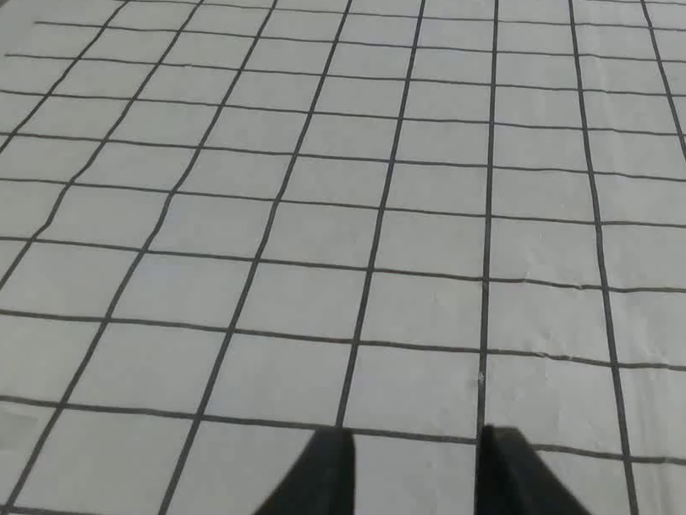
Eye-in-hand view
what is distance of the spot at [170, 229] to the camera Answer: 34.5 centimeters
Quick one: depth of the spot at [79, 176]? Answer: 37.6 centimeters
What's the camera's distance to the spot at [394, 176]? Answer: 36.9 centimeters
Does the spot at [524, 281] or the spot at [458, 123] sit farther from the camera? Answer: The spot at [458, 123]
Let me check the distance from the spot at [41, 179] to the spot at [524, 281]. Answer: 23.2 centimeters
